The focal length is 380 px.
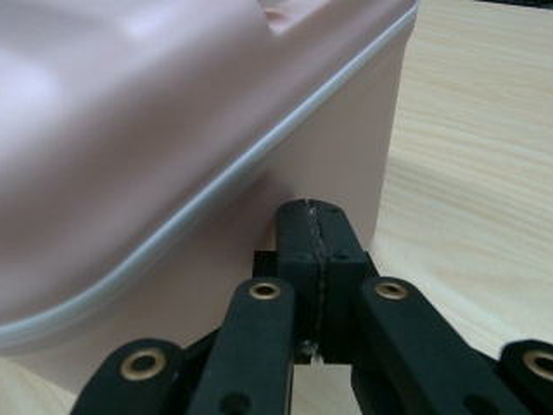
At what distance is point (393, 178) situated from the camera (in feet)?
0.807

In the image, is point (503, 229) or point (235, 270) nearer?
point (235, 270)

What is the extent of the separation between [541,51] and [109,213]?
15.76 inches

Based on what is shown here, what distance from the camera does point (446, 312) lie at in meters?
0.182

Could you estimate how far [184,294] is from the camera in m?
0.085

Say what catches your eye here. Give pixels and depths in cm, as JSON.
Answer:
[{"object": "pink box", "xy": [121, 130], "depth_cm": 6.0}]

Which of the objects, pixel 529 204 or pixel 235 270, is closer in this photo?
pixel 235 270

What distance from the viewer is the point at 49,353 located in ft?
0.215

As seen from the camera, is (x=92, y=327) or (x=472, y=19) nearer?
(x=92, y=327)

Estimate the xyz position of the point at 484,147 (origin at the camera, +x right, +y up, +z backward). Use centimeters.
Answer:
(14.2, 4.1, -25.6)

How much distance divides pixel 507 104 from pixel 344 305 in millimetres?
280

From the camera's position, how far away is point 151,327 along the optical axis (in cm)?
8.1

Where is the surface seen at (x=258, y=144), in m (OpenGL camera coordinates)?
(-0.004, 0.014, -0.082)

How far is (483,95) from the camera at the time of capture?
0.968 feet

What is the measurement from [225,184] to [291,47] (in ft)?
0.109

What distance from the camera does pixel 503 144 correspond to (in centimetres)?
25.6

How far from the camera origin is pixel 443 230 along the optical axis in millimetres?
214

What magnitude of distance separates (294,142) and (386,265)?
0.435 feet
